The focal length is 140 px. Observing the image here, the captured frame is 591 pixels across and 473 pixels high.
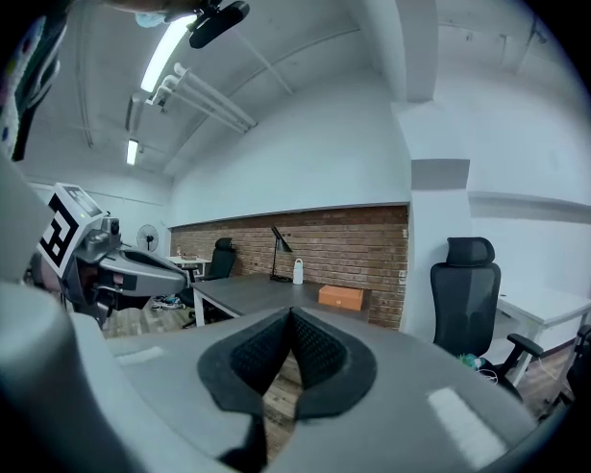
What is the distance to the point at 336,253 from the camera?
4.209 feet

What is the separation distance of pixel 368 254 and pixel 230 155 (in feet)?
7.95

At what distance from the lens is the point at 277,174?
5.011ft

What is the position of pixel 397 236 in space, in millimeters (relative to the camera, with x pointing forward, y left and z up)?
(1042, -817, -4)

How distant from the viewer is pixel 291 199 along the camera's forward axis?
4.601 feet

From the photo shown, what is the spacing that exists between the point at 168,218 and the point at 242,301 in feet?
15.64

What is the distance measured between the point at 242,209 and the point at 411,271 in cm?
184.1

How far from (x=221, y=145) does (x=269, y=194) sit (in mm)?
1811

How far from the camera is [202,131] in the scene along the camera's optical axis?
2230 millimetres

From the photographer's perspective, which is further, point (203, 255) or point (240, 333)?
point (203, 255)

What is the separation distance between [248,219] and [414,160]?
184.0 centimetres

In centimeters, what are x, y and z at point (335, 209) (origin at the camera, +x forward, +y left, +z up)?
(131.9, -37.5, 25.4)

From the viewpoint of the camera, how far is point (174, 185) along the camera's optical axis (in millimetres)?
3741

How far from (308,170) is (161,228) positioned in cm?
478.8

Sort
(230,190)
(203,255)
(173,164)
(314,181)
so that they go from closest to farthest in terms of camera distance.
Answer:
(314,181), (230,190), (203,255), (173,164)

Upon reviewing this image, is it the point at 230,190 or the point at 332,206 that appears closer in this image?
the point at 332,206

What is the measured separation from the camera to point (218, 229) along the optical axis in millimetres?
2268

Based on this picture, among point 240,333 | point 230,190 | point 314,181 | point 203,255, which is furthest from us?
point 203,255

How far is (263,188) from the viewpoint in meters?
1.61

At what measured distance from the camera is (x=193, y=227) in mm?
2830

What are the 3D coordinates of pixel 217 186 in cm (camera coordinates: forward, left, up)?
(216.6, 128.5, 82.4)

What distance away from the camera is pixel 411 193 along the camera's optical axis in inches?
33.37

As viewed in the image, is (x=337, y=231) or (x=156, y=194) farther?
(x=156, y=194)
